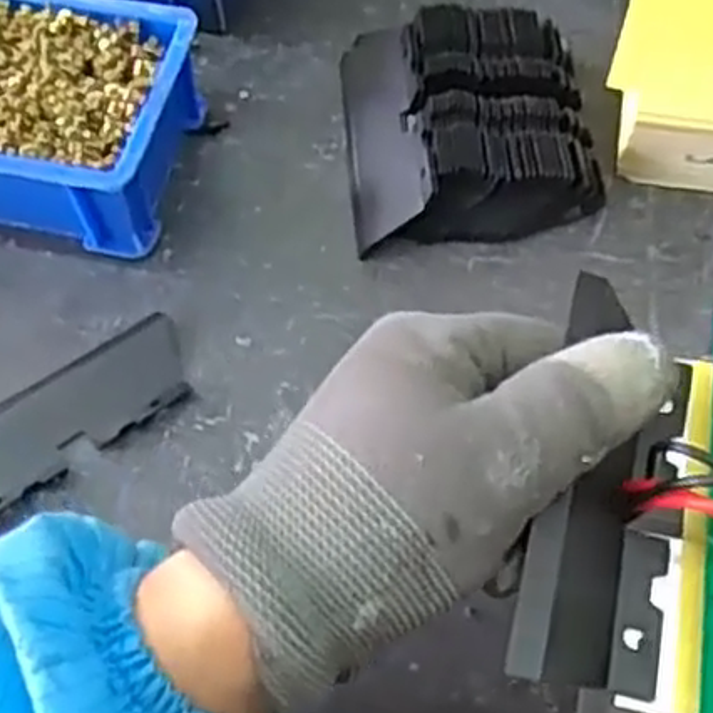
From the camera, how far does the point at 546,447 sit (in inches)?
9.67

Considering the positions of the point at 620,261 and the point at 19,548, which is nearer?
the point at 19,548

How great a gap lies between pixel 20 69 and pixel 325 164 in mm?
137

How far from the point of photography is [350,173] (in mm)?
453

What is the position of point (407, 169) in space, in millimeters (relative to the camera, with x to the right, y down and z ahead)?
(21, -78, 427)

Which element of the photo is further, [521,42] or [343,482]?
[521,42]

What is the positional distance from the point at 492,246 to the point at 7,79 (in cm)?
21.6

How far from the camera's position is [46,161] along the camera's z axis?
0.402 metres

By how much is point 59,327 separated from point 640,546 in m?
0.250

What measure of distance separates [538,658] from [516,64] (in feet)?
0.936

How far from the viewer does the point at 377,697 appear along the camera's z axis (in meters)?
0.344

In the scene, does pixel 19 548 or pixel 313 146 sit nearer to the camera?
pixel 19 548

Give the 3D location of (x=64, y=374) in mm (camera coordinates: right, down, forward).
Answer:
(-117, 7, 408)

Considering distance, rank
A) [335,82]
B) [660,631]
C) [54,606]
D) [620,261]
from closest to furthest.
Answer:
[54,606]
[660,631]
[620,261]
[335,82]

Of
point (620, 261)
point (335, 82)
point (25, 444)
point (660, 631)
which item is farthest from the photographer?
point (335, 82)

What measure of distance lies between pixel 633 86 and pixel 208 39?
0.209 metres

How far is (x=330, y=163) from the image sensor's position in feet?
1.508

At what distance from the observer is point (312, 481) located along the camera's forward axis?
24.6 cm

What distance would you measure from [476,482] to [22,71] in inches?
11.47

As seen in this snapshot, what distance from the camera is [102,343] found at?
1.363ft

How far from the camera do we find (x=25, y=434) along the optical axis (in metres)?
0.393

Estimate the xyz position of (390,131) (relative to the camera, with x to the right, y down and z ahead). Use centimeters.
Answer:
(1.5, -9.8, 44.6)

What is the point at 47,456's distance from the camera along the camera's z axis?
38.9 centimetres
